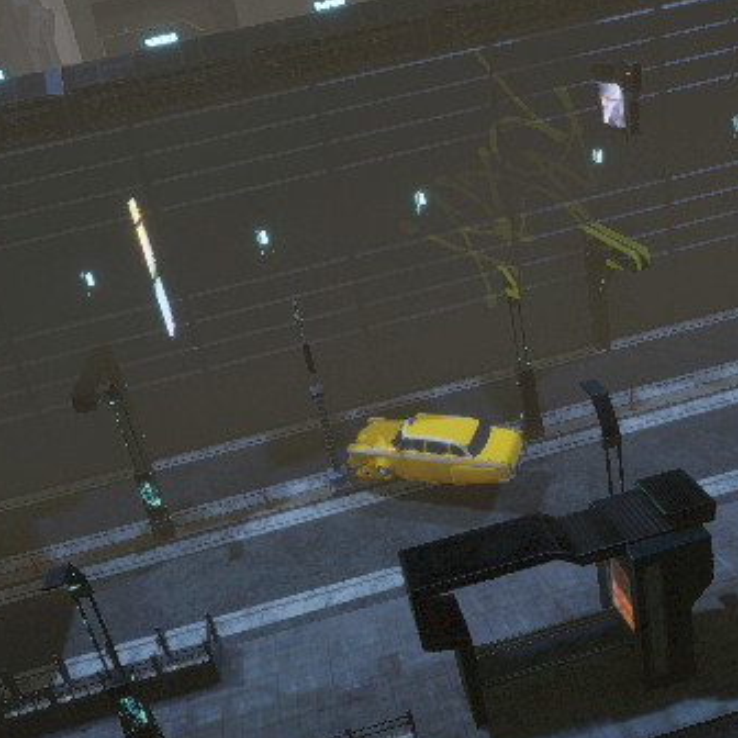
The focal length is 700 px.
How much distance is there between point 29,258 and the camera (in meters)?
22.7

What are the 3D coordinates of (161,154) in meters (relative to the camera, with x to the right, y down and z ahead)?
(-6.75, -7.00, 21.90)

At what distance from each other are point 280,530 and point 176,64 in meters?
14.9

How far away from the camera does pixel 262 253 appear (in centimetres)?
2410

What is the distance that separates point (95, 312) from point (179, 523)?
7640mm

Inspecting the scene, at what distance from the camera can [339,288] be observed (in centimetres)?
2493

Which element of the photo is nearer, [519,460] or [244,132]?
[519,460]

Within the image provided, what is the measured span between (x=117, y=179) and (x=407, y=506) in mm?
13745

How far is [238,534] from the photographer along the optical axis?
22.0m

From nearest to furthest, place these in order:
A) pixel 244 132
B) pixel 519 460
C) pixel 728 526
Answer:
pixel 728 526
pixel 519 460
pixel 244 132

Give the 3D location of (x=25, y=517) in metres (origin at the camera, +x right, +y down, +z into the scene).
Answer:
(-11.95, 4.96, 25.17)

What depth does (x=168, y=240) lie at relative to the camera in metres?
23.4

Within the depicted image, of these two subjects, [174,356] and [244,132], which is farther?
[174,356]

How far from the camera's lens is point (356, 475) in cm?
2231

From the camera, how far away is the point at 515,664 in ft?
50.4

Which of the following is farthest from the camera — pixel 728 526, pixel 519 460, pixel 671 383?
pixel 671 383

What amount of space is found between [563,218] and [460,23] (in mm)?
7847

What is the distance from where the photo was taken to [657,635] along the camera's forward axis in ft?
47.9

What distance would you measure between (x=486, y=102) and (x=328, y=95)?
5.48 m

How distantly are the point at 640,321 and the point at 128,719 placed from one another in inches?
860

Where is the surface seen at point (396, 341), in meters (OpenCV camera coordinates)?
(1.00, -1.18, 26.44)

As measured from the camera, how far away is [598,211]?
83.0ft

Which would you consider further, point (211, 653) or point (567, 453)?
point (567, 453)
